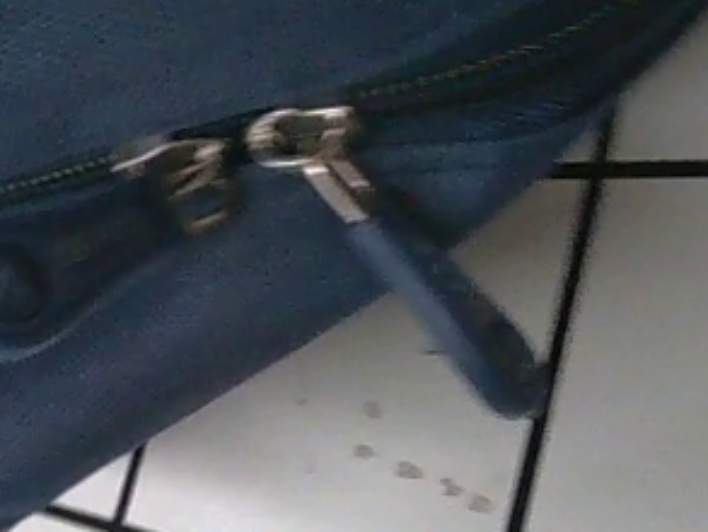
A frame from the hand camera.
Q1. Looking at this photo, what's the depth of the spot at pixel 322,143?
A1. It's 12.7cm away.

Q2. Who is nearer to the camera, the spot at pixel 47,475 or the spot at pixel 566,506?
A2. That's the spot at pixel 47,475.

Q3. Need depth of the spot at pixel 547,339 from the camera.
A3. Somewhere near 20.7cm.

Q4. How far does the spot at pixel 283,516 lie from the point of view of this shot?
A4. The camera is 21.5cm from the spot at pixel 283,516.

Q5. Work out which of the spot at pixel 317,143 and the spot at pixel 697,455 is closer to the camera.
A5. The spot at pixel 317,143 is nearer.

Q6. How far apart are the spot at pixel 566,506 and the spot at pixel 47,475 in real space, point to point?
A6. Roughly 10.5cm in a straight line.

